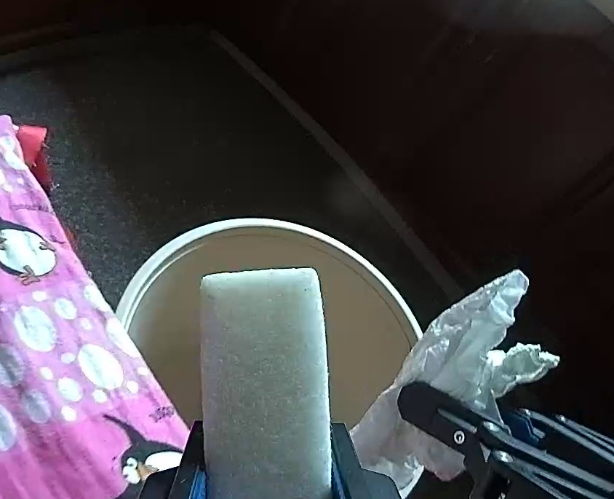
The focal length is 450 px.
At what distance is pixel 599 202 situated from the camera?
751mm

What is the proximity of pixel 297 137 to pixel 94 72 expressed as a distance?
61.9 cm

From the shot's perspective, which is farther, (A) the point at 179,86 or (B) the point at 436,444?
(A) the point at 179,86

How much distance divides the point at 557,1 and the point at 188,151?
900 mm

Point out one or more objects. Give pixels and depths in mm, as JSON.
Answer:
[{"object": "white foam block", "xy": [264, 430], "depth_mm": 93}, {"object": "white round bin", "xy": [158, 285], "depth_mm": 344}]

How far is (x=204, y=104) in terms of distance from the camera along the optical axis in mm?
1204

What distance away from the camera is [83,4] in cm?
100.9

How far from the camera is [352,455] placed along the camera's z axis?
0.10 m

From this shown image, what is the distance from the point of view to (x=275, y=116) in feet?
4.20

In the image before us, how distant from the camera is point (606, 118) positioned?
68.4 cm

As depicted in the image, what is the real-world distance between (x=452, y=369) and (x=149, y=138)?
3.399 ft

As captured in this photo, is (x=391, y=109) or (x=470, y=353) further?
(x=391, y=109)

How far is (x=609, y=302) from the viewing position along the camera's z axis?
789mm

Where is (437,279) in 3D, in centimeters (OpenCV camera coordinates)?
(33.3, 6.8, 111.4)

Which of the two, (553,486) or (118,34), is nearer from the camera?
(553,486)

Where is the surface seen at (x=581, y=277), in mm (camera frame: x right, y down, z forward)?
(583, 34, 826)

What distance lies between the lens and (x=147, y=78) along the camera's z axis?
1.19 meters

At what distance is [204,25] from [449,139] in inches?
36.41
